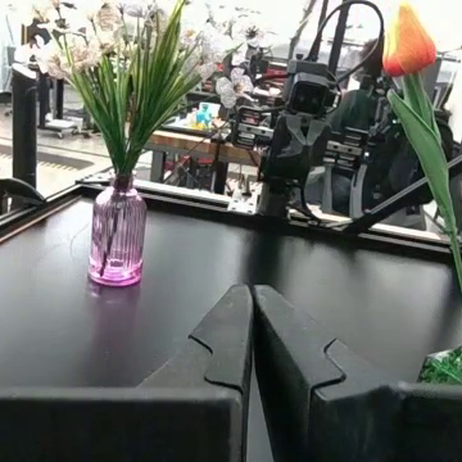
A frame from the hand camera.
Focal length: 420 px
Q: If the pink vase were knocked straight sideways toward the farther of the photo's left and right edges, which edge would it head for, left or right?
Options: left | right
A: right
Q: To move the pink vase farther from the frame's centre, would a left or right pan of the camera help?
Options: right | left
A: right
